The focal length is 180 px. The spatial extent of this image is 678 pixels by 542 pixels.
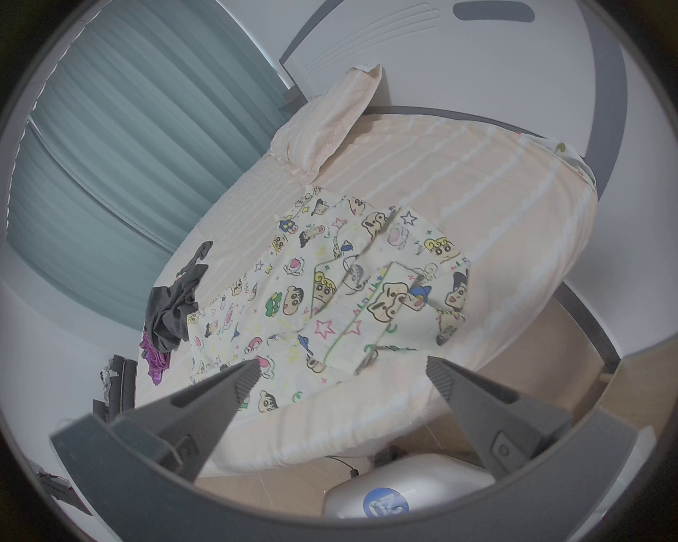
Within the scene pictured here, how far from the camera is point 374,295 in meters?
0.230

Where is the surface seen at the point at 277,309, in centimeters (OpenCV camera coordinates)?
(-11.0, 6.8, 31.7)

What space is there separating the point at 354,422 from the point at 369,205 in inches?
13.39

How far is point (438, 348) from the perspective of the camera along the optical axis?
181 mm

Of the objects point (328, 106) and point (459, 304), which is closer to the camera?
point (459, 304)

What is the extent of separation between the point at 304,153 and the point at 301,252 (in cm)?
34.9

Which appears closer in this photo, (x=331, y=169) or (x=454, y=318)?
(x=454, y=318)

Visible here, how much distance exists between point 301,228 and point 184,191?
152.4 cm

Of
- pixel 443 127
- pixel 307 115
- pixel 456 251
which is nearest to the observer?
pixel 456 251

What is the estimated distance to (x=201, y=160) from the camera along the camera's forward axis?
1084 millimetres

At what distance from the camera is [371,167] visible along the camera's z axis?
40.0 cm

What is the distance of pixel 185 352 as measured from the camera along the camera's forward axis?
42.6 cm

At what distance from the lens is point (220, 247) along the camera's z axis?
1.996 ft

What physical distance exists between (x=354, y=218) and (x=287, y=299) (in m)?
0.185

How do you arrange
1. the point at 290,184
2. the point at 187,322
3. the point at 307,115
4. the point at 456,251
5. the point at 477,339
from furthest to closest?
the point at 307,115, the point at 290,184, the point at 187,322, the point at 456,251, the point at 477,339

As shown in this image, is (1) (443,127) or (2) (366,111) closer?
(1) (443,127)

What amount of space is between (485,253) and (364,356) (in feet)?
0.668

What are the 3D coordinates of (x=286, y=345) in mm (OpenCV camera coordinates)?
(-80, 114, 264)

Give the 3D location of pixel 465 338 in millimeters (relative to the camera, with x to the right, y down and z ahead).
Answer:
(143, 76, 174)

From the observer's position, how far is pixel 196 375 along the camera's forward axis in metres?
0.345

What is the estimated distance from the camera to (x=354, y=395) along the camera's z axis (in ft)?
0.650

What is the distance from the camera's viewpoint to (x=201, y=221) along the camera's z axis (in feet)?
3.499

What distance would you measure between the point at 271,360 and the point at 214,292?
342 millimetres
